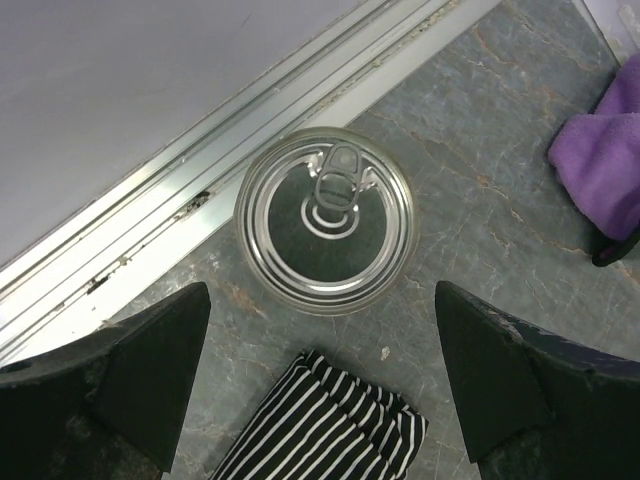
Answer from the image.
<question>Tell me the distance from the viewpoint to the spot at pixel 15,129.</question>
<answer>24.2cm</answer>
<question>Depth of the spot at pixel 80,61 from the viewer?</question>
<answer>25.3cm</answer>
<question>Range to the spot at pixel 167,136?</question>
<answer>29.0cm</answer>
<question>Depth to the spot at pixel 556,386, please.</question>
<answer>7.1cm</answer>
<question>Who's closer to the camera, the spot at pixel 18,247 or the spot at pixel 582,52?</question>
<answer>The spot at pixel 18,247</answer>
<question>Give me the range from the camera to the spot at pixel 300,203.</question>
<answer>17.7cm</answer>
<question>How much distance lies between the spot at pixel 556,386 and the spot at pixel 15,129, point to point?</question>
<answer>30.7cm</answer>
